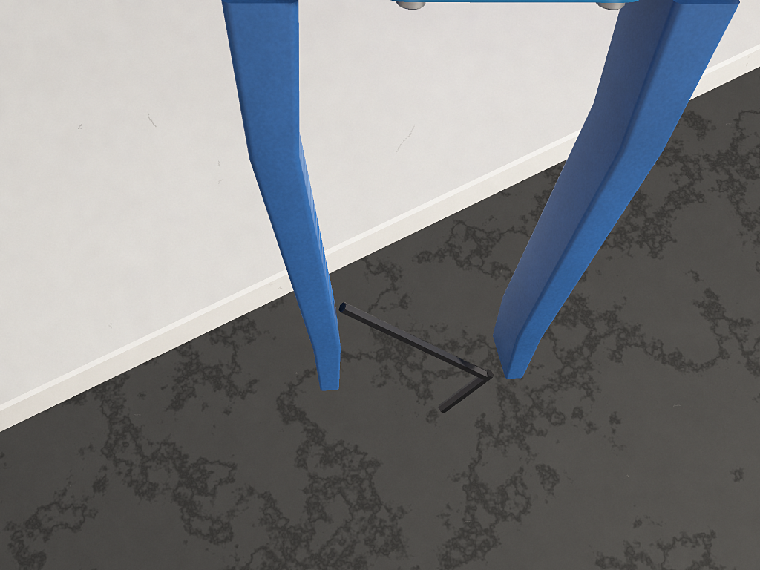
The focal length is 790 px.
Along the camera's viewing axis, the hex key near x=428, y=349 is 8.8 inches out.
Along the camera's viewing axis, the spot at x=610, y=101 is 6.9 inches out.
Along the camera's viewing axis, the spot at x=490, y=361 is 50.7 inches out.
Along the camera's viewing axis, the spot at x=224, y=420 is 49.4 inches out.
